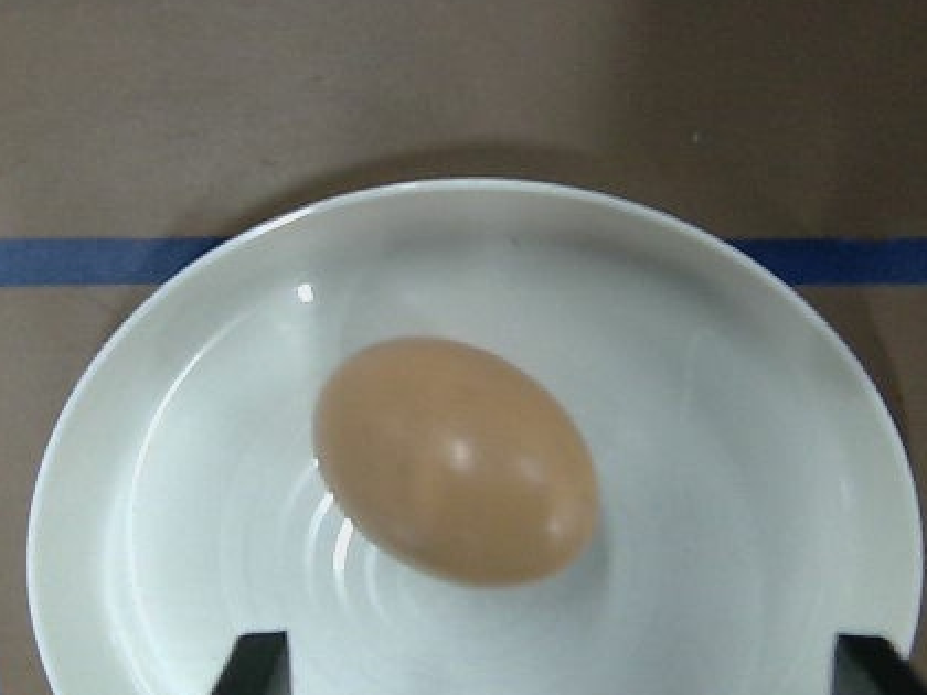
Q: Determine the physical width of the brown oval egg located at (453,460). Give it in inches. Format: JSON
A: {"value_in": 2.6}
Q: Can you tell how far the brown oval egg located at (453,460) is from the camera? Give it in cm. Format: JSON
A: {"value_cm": 20.7}
